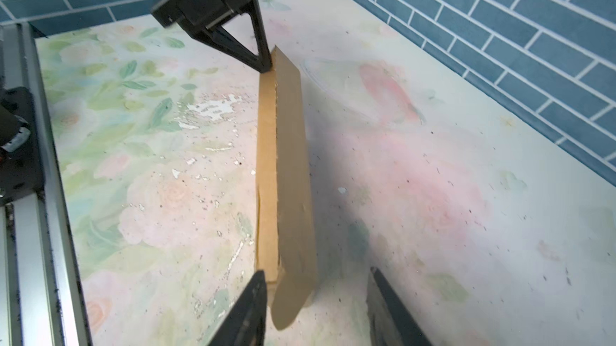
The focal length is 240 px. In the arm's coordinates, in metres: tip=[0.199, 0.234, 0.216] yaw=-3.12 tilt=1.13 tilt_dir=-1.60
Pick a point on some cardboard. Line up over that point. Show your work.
Cardboard: at (285, 226)
Going straight down, the gripper lands at: (291, 319)
Gap right in the image ≈ -0.012 m
Gap up in the image ≈ 0.039 m
Image right, in the arm's axes = (cos(yaw), sin(yaw)) = (cos(-3.12), sin(-3.12)) = (-1.000, -0.022)
Image up, in the arm's axes = (-sin(yaw), cos(yaw)) = (0.022, -1.000)
Move = gap right × image right + gap up × image up = -0.012 × (-1.000, -0.022) + 0.039 × (0.022, -1.000) = (0.013, -0.039) m
New position = tip + move = (0.199, 0.234) + (0.013, -0.039) = (0.212, 0.195) m
Distance to move = √(0.013² + (-0.039)²) = 0.041 m
Lined up before the move (within 0.02 m)? 0.041 ≥ 0.02, so no
